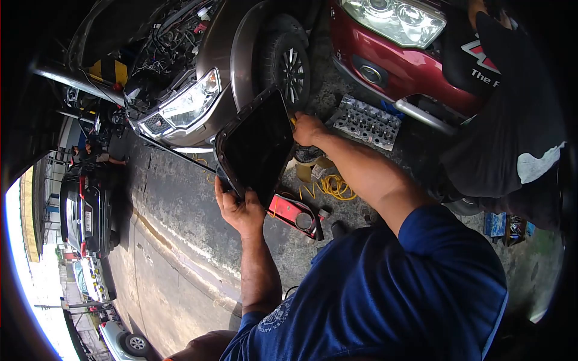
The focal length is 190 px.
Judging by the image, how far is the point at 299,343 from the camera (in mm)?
165

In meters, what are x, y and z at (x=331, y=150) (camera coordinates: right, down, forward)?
(0.092, -0.084, 0.396)

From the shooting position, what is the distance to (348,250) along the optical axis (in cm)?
36.6

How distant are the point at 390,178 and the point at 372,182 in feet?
0.115

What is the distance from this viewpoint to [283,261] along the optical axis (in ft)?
4.959

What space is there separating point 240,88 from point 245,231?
0.782 m

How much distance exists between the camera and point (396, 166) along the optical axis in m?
0.285

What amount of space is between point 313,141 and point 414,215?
292mm

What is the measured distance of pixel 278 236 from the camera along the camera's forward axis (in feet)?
5.046

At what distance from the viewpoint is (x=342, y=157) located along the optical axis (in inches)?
14.58

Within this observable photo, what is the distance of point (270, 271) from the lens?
400mm

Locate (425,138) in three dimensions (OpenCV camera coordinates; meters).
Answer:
(1.106, -0.411, 1.172)

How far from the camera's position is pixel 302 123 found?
446mm

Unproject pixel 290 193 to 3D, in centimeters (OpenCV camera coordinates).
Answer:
(1.2, 3.8, 148.7)

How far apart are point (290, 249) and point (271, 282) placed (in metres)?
1.155

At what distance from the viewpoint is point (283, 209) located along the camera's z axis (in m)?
1.397
